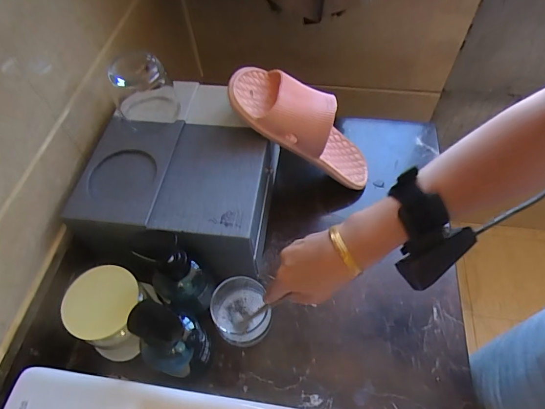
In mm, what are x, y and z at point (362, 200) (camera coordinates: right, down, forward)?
(145, -7, 591)

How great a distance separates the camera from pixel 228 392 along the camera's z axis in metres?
0.443

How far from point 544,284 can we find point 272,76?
1.197m

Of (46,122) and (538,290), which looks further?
(538,290)

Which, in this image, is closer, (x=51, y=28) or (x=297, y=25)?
(x=51, y=28)

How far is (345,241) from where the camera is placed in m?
0.320

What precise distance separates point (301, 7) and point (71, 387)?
1.868 feet

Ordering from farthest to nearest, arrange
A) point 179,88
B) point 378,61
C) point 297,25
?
point 378,61 → point 297,25 → point 179,88

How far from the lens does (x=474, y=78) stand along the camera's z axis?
0.835m

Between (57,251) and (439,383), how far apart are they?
0.488 metres

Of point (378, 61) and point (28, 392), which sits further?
point (378, 61)

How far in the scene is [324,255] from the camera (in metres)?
0.330

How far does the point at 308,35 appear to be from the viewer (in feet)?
2.483

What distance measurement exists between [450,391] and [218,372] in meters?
0.279

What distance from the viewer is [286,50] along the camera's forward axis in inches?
31.10

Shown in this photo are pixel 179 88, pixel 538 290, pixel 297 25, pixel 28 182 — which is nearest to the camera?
pixel 28 182

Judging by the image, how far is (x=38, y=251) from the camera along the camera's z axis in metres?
0.423

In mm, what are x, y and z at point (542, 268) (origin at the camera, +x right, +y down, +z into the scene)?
(899, 214, 1215)

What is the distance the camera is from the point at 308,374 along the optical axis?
17.73 inches

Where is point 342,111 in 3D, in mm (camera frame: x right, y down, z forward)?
(184, -245, 964)

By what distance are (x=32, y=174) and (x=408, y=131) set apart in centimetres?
58.9

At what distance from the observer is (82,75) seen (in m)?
0.479

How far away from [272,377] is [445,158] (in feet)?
1.060
